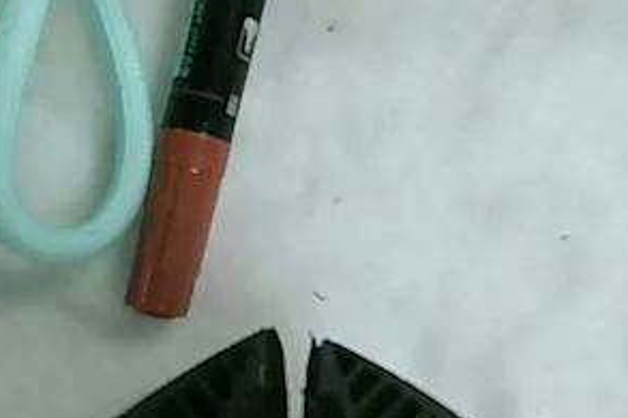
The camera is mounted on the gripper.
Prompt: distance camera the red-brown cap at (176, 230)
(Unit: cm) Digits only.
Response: 15.0

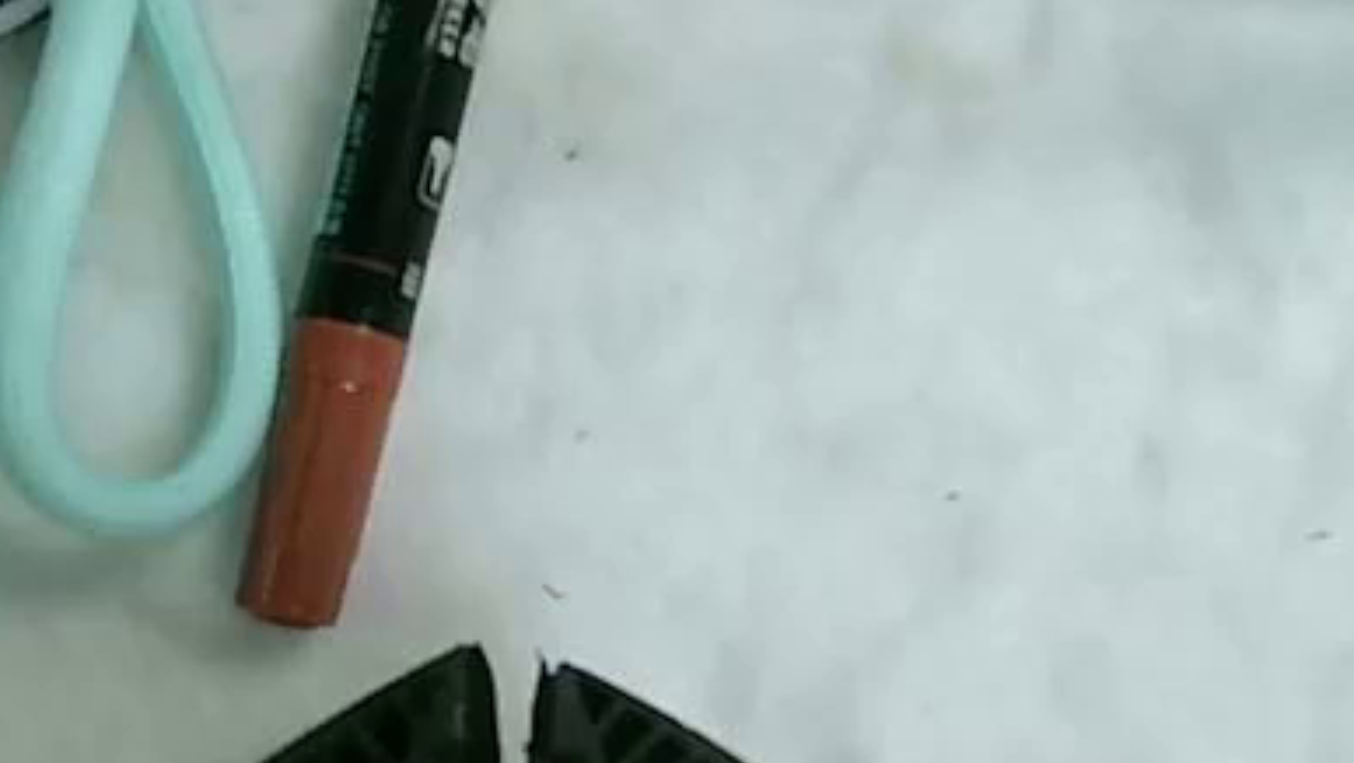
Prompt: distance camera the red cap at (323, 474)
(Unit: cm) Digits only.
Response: 15.0

